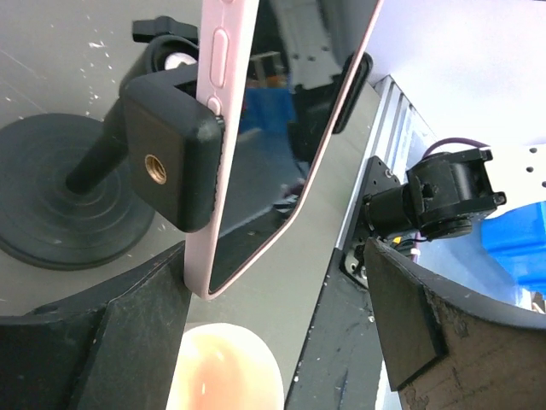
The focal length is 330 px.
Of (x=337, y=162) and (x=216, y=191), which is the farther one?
(x=337, y=162)

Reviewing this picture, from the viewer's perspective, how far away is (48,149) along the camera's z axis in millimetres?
232

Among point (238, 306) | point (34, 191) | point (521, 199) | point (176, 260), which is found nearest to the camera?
point (176, 260)

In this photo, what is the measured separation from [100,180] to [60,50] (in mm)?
124

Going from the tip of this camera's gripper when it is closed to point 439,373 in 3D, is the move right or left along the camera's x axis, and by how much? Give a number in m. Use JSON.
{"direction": "right", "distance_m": 0.038}

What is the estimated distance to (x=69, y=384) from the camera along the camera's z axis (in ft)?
0.211

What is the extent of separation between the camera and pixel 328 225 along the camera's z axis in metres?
0.401

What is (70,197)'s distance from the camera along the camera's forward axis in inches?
8.98

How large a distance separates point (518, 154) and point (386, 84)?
1.095 feet

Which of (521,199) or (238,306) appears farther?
(521,199)

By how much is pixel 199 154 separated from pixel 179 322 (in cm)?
7.6

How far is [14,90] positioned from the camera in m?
0.231

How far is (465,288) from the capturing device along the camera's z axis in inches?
3.56

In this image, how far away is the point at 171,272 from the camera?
0.116 meters

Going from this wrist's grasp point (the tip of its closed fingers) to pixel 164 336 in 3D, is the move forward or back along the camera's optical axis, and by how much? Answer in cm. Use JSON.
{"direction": "back", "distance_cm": 4.0}

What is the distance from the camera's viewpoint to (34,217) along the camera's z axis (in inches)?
8.56

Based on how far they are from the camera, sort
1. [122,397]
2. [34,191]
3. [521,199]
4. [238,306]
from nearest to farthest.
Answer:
[122,397], [34,191], [238,306], [521,199]

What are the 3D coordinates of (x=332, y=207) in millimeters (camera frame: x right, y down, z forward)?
(68, 3, 414)

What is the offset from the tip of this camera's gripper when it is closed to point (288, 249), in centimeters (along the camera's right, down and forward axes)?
(1.1, 2.7, 20.1)

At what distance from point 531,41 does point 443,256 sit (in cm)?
36.1

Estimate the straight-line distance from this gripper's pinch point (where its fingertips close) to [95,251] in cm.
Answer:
15.0

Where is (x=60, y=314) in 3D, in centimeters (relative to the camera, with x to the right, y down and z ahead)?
(-4.5, 2.3, 6.8)

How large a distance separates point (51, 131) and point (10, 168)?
0.038 m

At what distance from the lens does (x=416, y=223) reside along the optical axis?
1.274 feet

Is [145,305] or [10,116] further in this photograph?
[10,116]

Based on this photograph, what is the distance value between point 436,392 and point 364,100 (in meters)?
0.520

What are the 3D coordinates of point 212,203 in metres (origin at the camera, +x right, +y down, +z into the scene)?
(-0.018, -0.001, 0.093)
